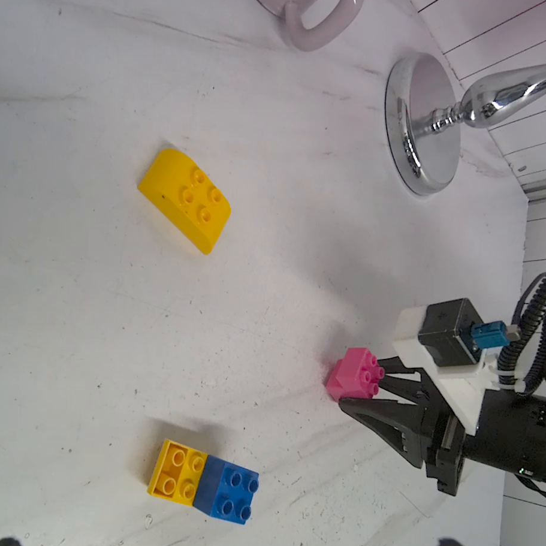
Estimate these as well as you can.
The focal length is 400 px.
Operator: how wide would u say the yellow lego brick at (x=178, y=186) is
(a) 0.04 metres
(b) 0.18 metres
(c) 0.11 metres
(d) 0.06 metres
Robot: a
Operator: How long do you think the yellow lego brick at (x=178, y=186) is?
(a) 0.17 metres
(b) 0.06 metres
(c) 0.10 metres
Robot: b
